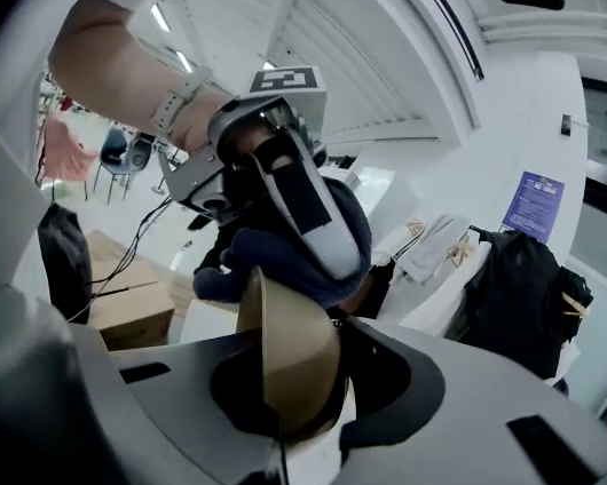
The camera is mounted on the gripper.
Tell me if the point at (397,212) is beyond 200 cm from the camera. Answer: no
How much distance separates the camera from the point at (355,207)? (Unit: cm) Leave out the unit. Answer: 11.1
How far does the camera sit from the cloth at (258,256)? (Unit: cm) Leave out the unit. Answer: 10.3
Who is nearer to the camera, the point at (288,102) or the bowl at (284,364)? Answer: bowl at (284,364)
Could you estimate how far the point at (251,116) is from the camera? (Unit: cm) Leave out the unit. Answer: 9.6
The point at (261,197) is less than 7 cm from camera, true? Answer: no
